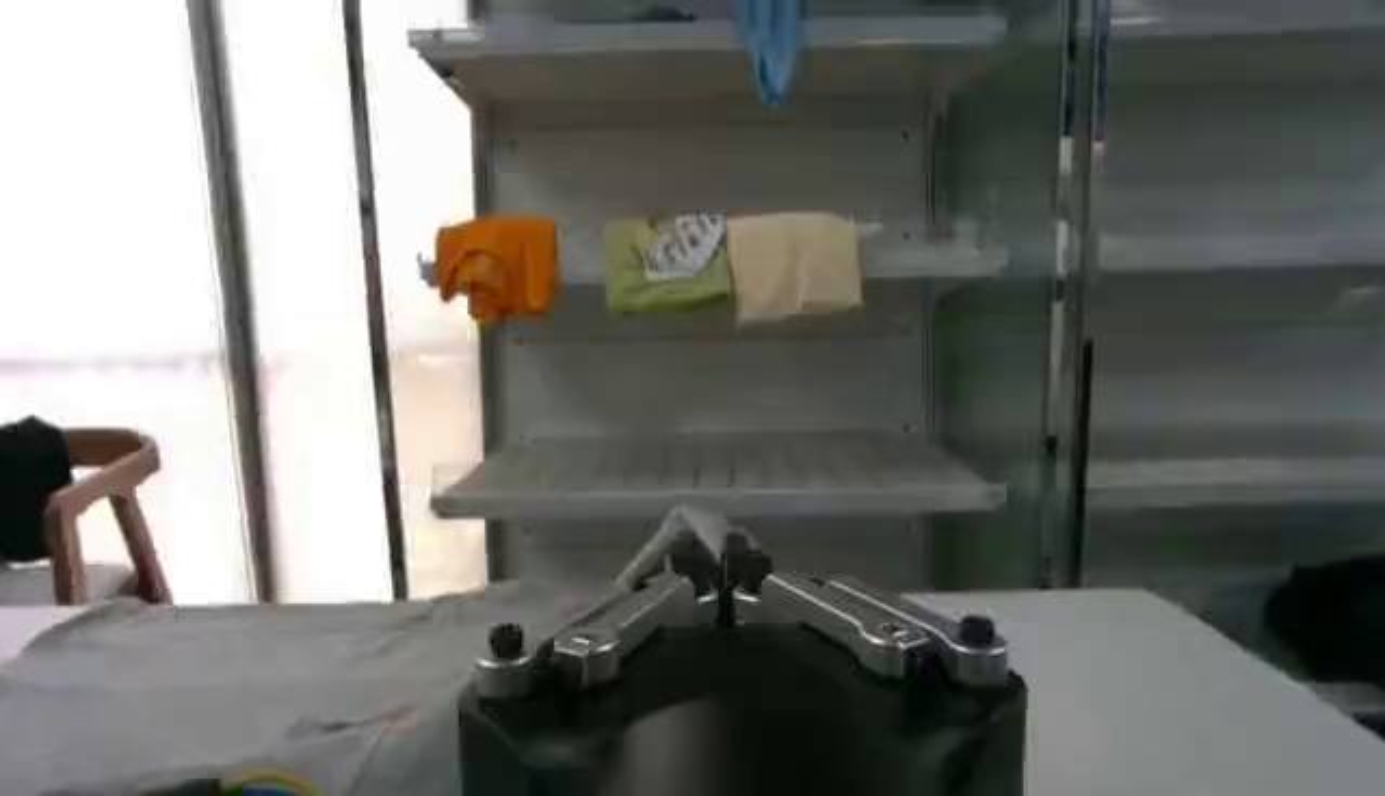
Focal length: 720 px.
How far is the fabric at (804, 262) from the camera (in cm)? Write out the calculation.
True size ~ 18.7 cm
Opposite edges: (733, 271), (857, 257)
Apparent size = sqrt((857 - 733)**2 + (271 - 257)**2) = 125 px
Depth = focal length * true size / apparent size = 720 * 18.7 / 125 = 107.7 cm
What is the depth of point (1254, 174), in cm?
141.5
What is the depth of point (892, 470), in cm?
121.5
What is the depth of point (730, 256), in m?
1.068
